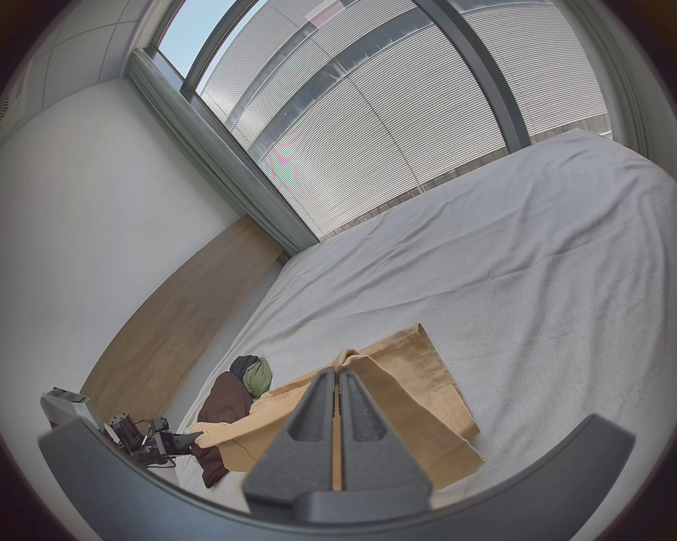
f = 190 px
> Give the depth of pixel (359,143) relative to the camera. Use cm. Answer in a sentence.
I'd estimate 88.9 cm.
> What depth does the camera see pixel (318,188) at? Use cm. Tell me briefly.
Looks like 111.2 cm.
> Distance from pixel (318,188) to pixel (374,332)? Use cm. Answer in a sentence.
I get 99.0 cm.
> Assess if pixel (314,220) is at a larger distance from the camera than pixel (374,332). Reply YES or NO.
YES
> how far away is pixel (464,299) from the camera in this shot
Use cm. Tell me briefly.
Roughly 31.4 cm from the viewpoint.
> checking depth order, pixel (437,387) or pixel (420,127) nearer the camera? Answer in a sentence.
Pixel (437,387) is closer to the camera.
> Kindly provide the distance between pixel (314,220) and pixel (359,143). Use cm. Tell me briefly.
Close to 57.0 cm.
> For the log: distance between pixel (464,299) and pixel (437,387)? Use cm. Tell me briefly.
Around 17.2 cm, point to point.
